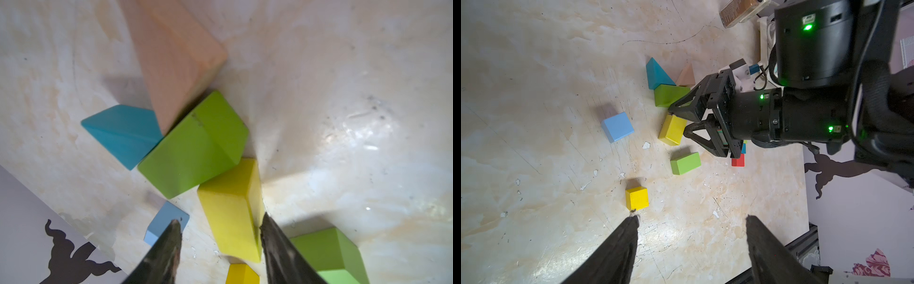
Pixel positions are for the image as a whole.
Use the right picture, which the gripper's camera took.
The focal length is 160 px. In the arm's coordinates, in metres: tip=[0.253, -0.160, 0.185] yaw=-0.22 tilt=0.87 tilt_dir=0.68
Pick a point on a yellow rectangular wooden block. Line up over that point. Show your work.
Yellow rectangular wooden block: pixel (672, 129)
Where the gripper would land: (620, 190)
Gap right in the picture ~ 0.070 m
Gap up in the picture ~ 0.089 m
Picture right, in the arm's axes = (cos(yaw), sin(yaw)) = (cos(-0.22), sin(-0.22)) = (0.976, -0.218)
Picture up, in the arm's axes = (-sin(yaw), cos(yaw)) = (0.218, 0.976)
Move = gap right * picture right + gap up * picture up = 0.070 * (0.976, -0.218) + 0.089 * (0.218, 0.976) = (0.088, 0.072) m
Goal = tip + move = (0.253, -0.160) + (0.088, 0.072) = (0.341, -0.088) m
Distance to move = sqrt(0.088**2 + 0.072**2) = 0.114 m
Lined up before moving (within 0.02 m)? 0.114 >= 0.02, so no
